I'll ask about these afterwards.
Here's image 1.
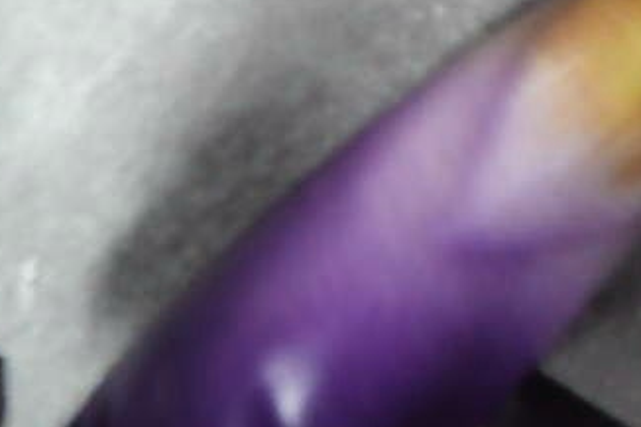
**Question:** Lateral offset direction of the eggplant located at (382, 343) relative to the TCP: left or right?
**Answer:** Right

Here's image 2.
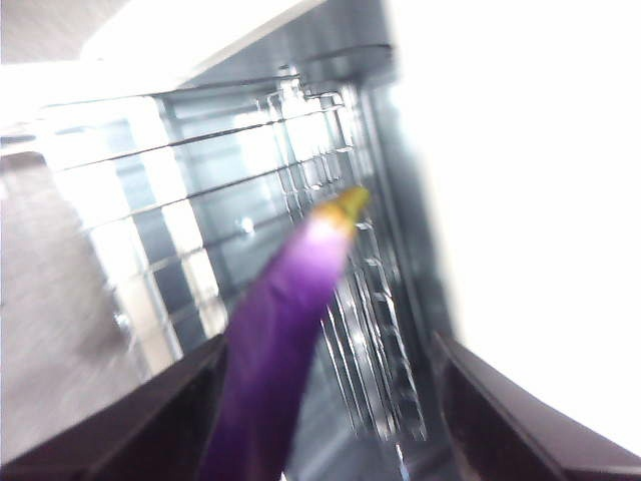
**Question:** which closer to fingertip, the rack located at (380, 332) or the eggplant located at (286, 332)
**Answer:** The eggplant

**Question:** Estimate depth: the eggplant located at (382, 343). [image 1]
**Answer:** ~85mm

